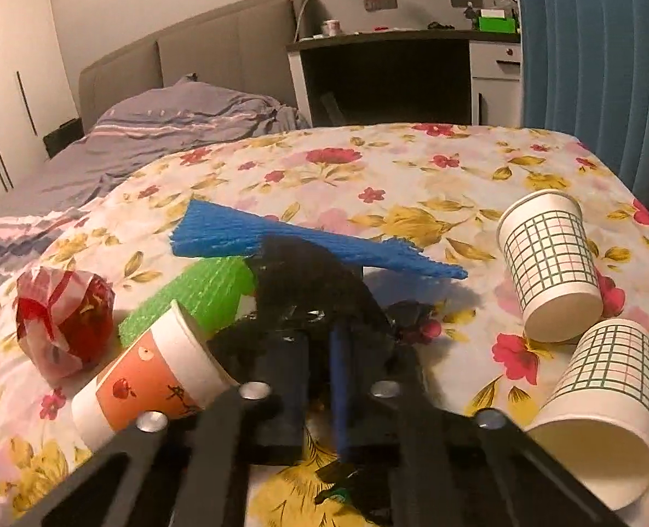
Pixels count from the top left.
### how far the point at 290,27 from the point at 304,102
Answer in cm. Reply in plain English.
Straight-line distance, the point at 290,27 to the point at 304,102: 48.8 centimeters.

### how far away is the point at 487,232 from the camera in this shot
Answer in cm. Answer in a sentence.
The point at 487,232 has a depth from the camera of 27.0 centimeters.

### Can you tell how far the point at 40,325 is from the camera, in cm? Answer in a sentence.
The estimated depth of the point at 40,325 from the camera is 17.3 centimeters.

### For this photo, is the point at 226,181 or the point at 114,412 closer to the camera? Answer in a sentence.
Between the point at 226,181 and the point at 114,412, the one more in the foreground is the point at 114,412.

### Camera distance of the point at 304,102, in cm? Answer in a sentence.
The image puts the point at 304,102 at a depth of 130.8 centimeters.

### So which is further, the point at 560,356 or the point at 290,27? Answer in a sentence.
Between the point at 560,356 and the point at 290,27, the more distant from the lens is the point at 290,27.

